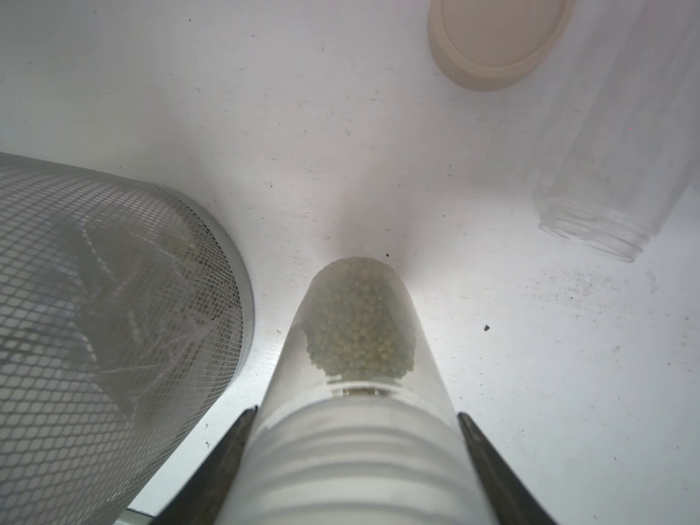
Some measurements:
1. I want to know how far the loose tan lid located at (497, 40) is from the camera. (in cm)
About 17.9 centimetres.
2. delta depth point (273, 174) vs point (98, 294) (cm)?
About 9.0 centimetres.
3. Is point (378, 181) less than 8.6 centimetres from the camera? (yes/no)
No.
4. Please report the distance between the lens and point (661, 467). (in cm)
About 20.7 centimetres.
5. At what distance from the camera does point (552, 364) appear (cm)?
About 20.9 centimetres.
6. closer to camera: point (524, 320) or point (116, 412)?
Point (116, 412).
